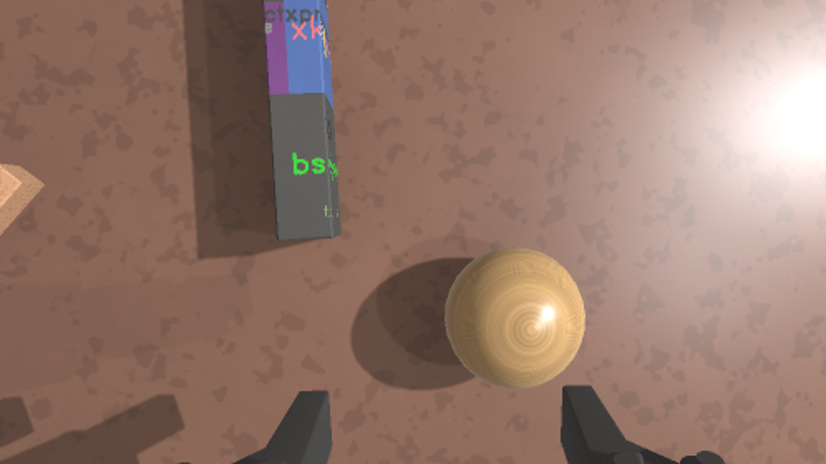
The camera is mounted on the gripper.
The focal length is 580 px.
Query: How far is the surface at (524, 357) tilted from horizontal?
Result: 22 deg
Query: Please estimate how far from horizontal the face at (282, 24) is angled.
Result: 0 deg
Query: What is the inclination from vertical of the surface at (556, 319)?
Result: 67 deg
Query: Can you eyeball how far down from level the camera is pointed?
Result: 87 deg
